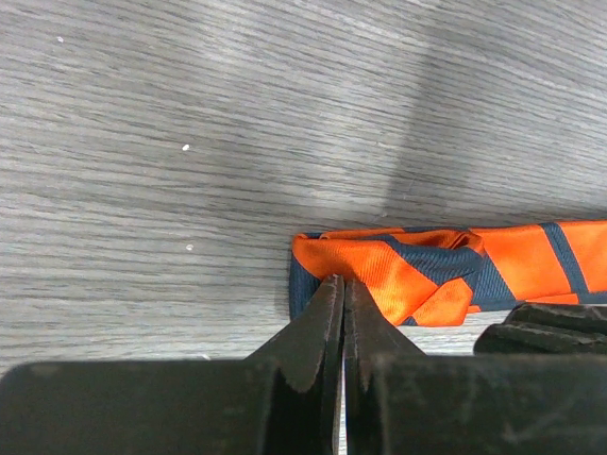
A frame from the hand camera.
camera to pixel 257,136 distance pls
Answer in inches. 5.3
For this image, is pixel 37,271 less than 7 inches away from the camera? yep
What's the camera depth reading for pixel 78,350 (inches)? 5.7
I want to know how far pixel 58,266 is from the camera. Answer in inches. 5.2
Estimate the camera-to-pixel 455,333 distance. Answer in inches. 7.4
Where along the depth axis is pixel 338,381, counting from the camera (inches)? 3.7
